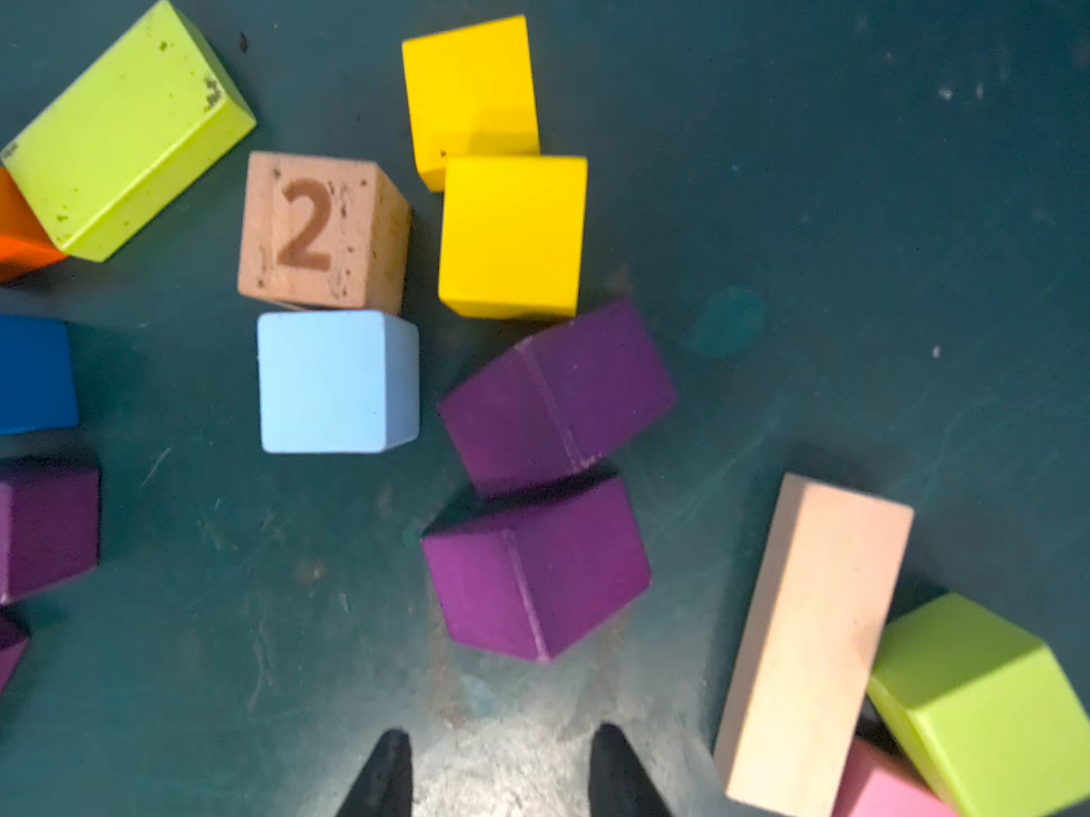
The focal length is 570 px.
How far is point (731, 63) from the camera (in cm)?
14.1
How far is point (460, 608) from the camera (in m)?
0.147
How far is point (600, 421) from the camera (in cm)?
12.8
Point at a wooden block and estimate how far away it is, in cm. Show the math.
Pixel: (836, 544)
Endpoints: (765, 807), (850, 491)
Span in the image = √((850 - 765)² + (807 - 491)²) = 327 px
Physical span ≈ 7.3 cm
Distance from the camera = focal length · physical span / span in the image = 570 · 7.3 / 327 = 12.7 cm
